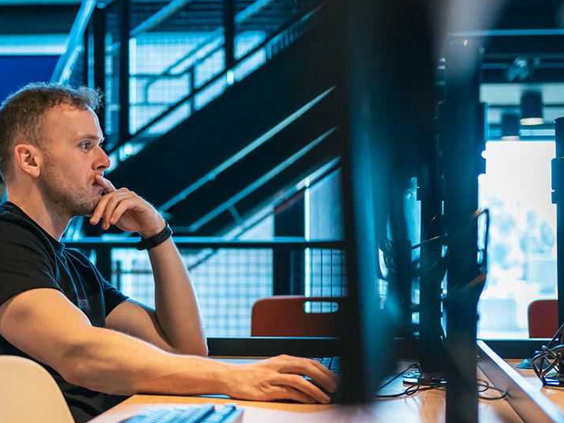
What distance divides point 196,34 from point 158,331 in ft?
11.7

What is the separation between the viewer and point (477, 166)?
833mm

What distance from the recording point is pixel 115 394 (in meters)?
1.51

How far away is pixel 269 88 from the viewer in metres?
4.34

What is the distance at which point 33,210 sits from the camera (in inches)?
73.2

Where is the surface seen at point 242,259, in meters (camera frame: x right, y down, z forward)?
(-0.25, 0.30, 4.87)

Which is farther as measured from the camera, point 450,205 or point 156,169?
point 156,169

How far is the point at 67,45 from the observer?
442 cm

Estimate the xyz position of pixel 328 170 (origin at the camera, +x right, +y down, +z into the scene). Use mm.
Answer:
(34, -30, 570)

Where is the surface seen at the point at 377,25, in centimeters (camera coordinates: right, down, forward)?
(7, -13, 56)

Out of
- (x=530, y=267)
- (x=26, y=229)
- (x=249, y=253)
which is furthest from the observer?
(x=530, y=267)

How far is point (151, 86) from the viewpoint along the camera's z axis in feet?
18.5

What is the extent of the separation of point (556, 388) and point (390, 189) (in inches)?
29.2

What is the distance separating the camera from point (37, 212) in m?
1.86

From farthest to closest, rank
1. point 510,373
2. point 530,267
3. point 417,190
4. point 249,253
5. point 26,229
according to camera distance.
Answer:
1. point 530,267
2. point 249,253
3. point 26,229
4. point 510,373
5. point 417,190

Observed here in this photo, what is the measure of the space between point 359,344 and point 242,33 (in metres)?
4.49

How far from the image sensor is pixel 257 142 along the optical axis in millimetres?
5123

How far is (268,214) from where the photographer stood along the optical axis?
6.00m

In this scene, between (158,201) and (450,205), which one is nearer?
(450,205)

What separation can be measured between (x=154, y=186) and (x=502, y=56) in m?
3.36

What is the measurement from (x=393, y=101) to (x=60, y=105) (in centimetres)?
142

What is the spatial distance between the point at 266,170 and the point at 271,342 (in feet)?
10.2

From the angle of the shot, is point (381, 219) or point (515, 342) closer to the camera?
point (381, 219)
